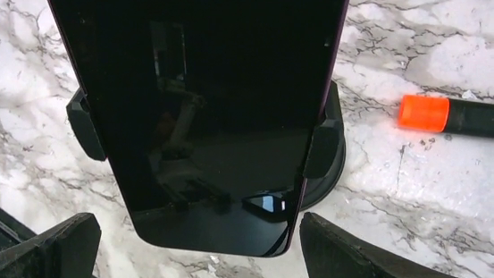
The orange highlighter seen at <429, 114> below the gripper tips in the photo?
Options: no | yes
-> no
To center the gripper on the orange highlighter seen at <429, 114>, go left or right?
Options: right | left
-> right
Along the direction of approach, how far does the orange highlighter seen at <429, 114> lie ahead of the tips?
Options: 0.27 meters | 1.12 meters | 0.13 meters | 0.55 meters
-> 0.13 meters
